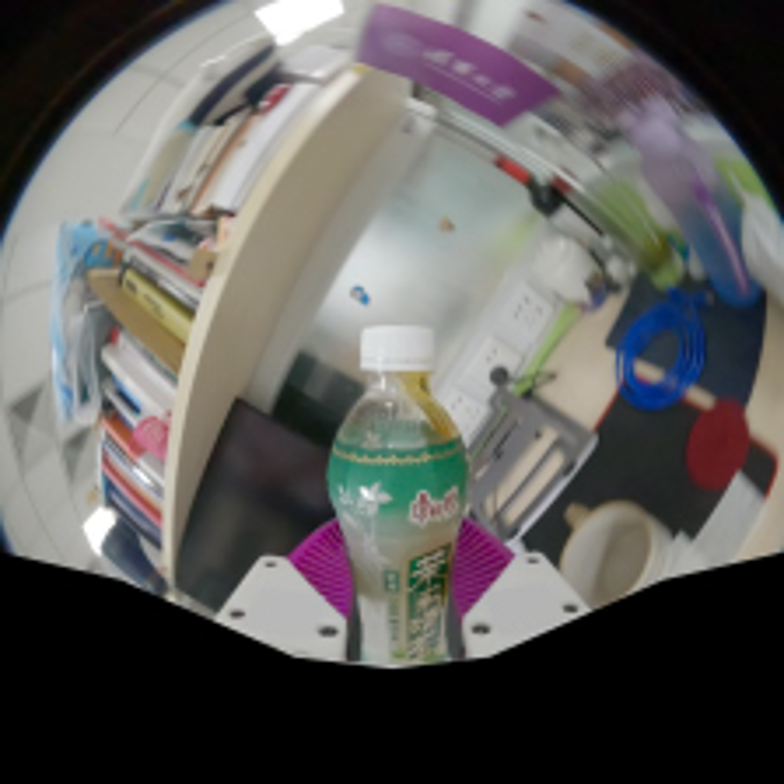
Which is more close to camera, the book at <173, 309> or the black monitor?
the book

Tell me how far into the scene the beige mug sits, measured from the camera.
20 centimetres

